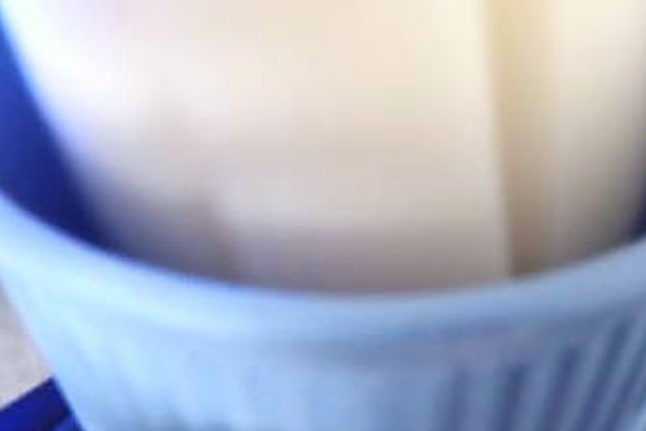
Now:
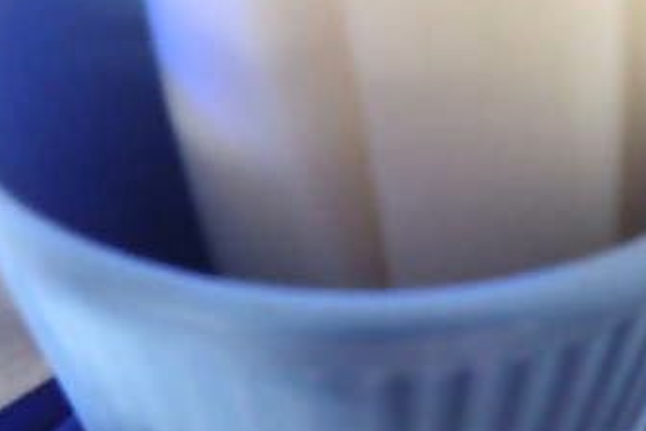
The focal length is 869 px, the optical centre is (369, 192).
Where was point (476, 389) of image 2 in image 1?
on the gripper
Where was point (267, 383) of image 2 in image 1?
moved
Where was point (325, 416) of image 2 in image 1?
moved
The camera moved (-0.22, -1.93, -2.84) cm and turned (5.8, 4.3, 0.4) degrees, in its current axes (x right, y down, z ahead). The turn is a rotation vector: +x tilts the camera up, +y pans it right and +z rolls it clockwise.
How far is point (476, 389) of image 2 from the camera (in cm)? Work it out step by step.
In image 1: it moves with the camera, so can't triangulate
Depth by eye ≈ 6.1 cm
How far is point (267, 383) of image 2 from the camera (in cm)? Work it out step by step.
In image 1: it moved, so can't triangulate
Depth by eye ≈ 6.0 cm
